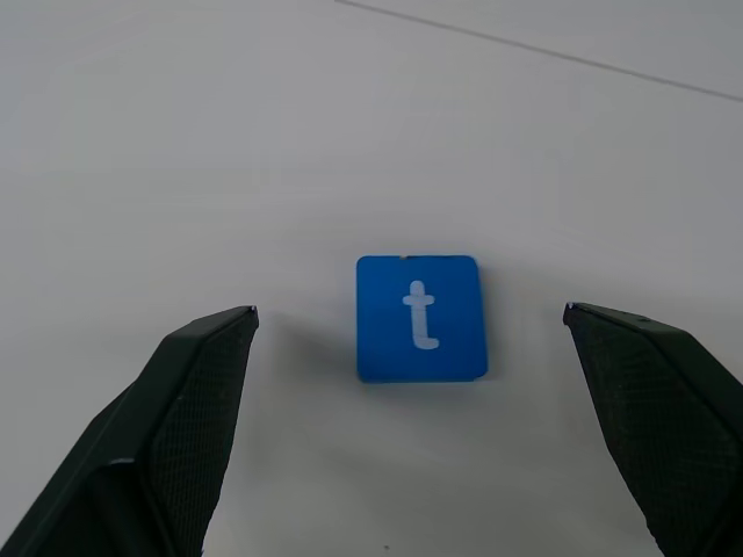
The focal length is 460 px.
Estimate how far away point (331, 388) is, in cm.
11.5
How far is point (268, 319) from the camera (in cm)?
12.1
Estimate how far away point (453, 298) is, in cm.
11.5
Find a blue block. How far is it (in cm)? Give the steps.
Location: (419, 304)
Opposite edges: (356, 319), (483, 318)
Span in pixels = √((483 - 356)² + (319 - 318)²) = 127 px
True span ≈ 3.2 cm
Depth = focal length · true span / span in pixels = 460 · 3.2 / 127 = 11.6 cm
